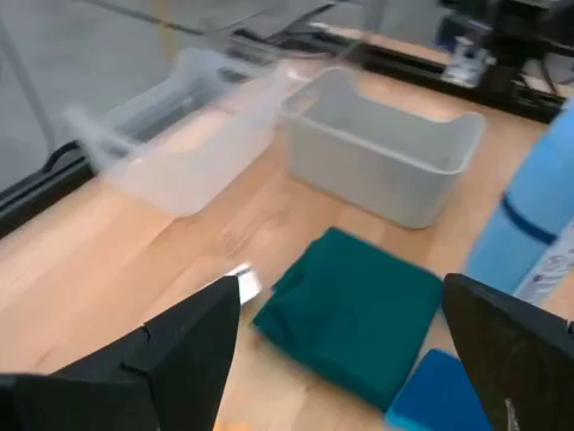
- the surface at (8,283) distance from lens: 32.6 centimeters
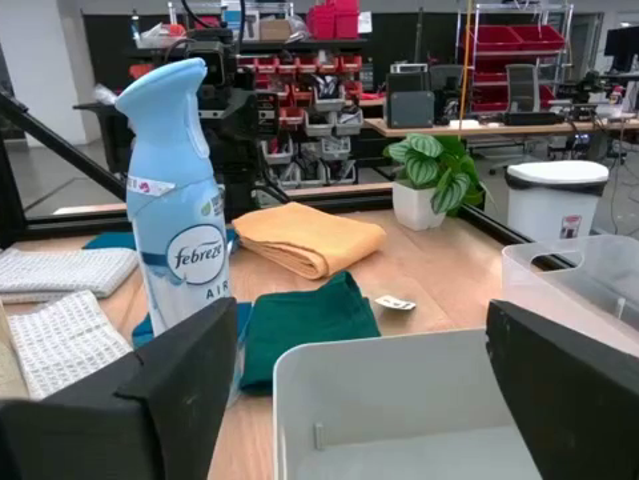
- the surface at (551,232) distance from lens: 208.9 centimeters
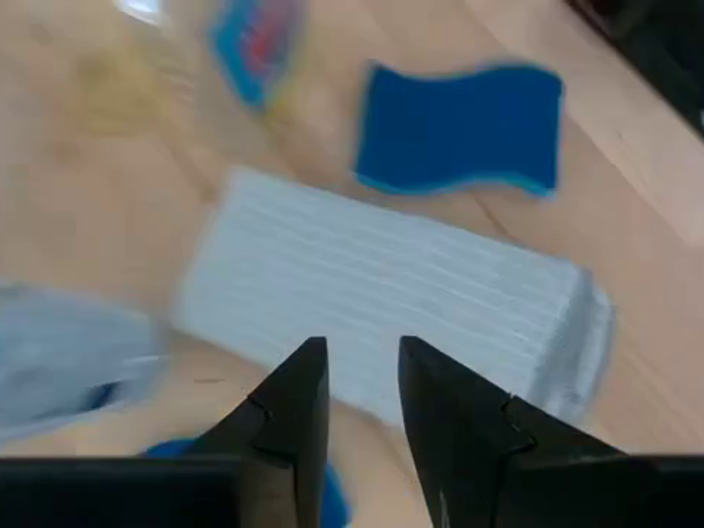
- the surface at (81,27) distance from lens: 29.4 centimeters
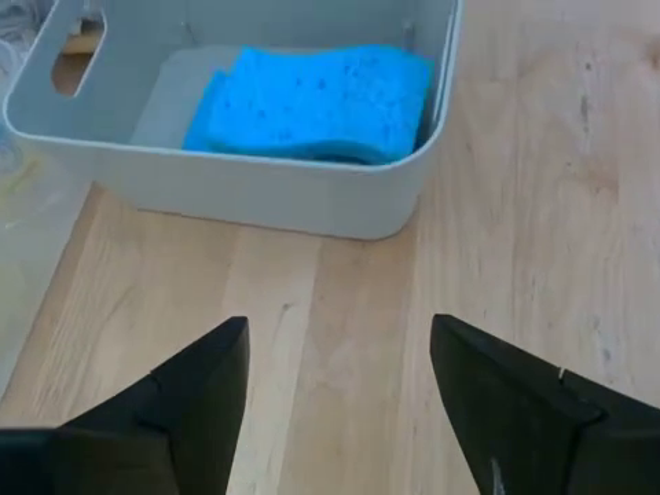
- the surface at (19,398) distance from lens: 21.9 centimeters
